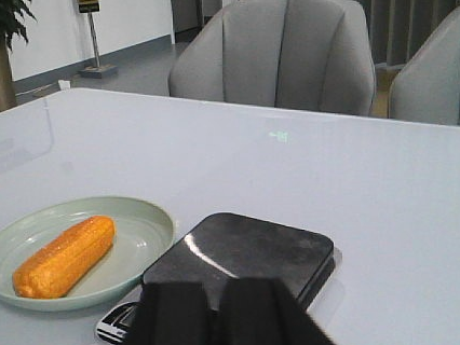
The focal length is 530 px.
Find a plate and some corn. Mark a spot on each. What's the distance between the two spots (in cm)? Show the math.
Plate: at (144, 236), depth ≈ 57.7 cm
Corn: at (52, 271), depth ≈ 47.8 cm
Difference in the image plane ≈ 7.4 cm
Depth difference = 57.7 − 47.8 = 9.9 cm
Total distance = √(difference in the image plane² + depth difference²) = √(7.4² + 9.9²) = 12.4 cm
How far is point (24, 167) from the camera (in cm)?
81.1
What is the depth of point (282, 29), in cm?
125.3
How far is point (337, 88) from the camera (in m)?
1.128
